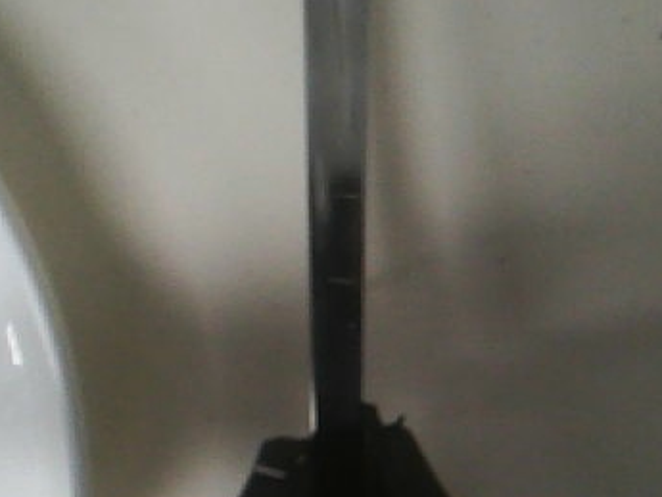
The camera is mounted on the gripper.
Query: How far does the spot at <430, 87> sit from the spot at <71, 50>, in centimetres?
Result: 5.1 centimetres
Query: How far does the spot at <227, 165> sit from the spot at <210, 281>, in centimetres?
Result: 1.7 centimetres
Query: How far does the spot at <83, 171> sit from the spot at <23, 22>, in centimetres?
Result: 2.2 centimetres
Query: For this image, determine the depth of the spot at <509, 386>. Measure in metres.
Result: 0.134 metres
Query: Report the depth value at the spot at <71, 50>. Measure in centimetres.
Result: 13.4 centimetres
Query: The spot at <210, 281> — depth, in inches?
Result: 5.4 inches
